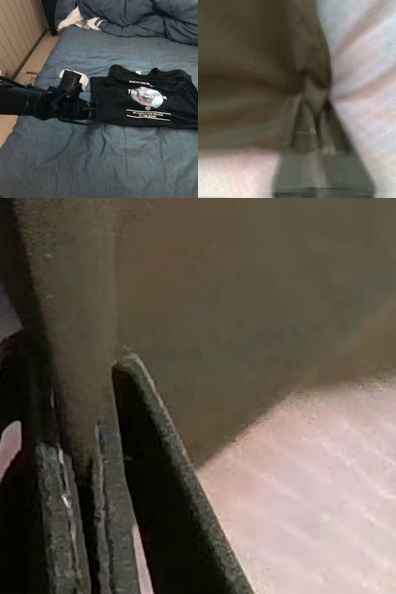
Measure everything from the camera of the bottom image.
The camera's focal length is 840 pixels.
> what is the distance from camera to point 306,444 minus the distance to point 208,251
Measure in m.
Relative to the camera, point 306,444 is deeper than point 208,251 by 0.038 meters.
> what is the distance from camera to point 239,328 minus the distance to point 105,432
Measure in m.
Relative to the camera, point 239,328 is deeper than point 105,432 by 0.056 meters.
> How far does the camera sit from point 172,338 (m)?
The distance from the camera to point 172,338 is 0.155 meters.
